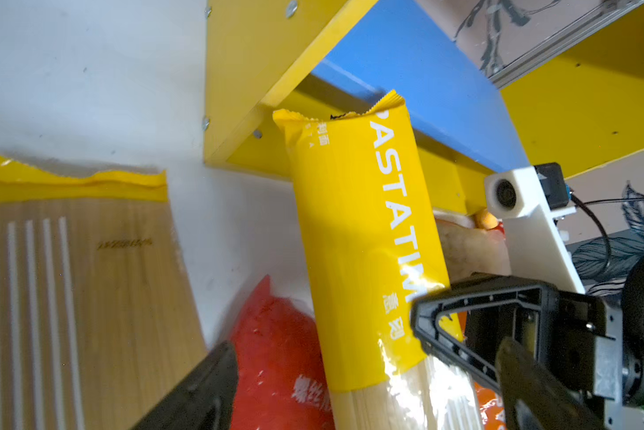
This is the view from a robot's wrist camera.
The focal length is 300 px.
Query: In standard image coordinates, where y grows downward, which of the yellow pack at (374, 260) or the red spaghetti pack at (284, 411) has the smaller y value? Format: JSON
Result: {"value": "the yellow pack"}
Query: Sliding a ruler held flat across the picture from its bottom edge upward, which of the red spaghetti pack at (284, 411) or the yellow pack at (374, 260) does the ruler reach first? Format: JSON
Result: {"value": "the red spaghetti pack"}
